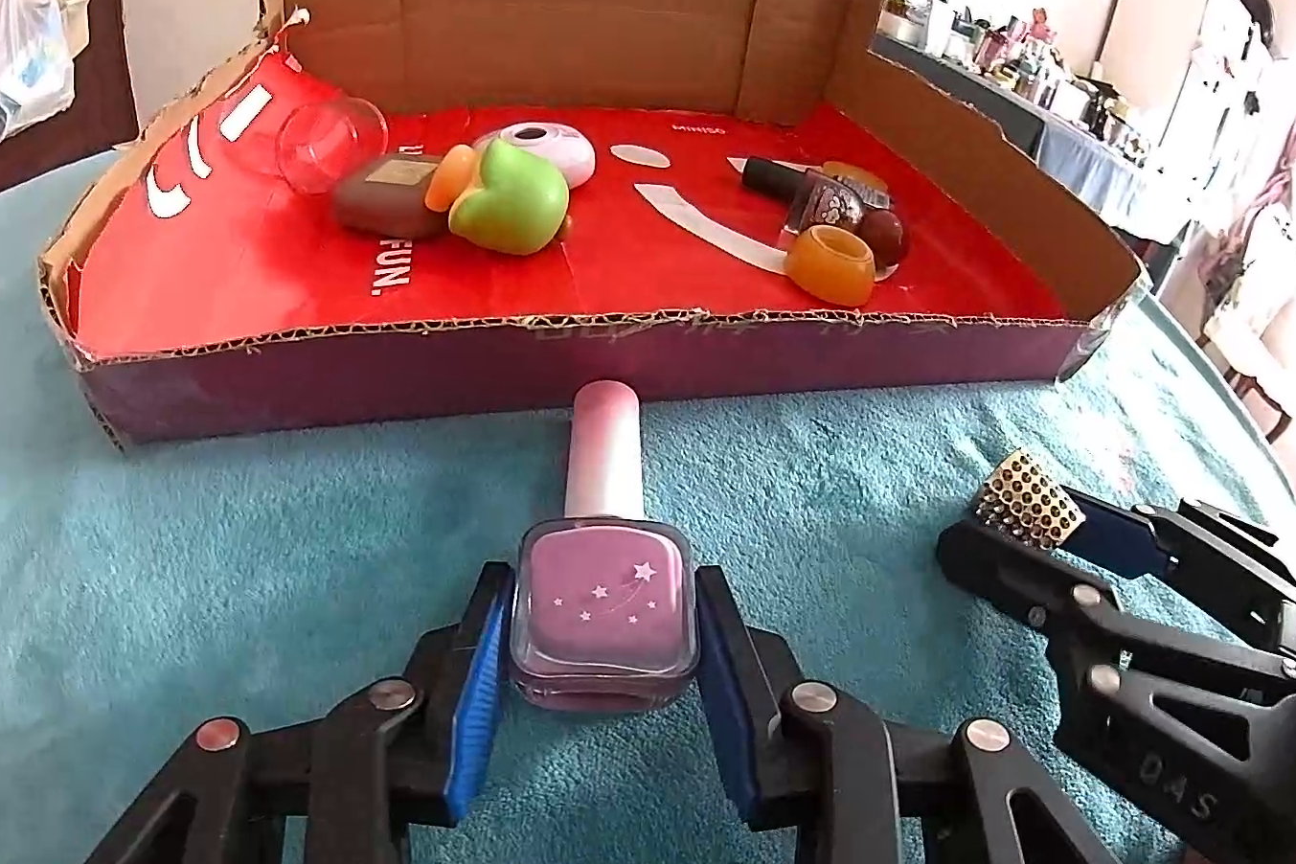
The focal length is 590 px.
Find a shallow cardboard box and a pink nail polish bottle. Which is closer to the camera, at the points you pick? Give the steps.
Shallow cardboard box: at (437, 5), depth ≈ 26.1 cm
Pink nail polish bottle: at (606, 580), depth ≈ 10.8 cm
Compare the depths: 10.8 < 26.1
Closer: pink nail polish bottle
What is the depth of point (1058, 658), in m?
0.091
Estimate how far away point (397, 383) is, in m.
0.132
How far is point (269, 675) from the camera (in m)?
0.101
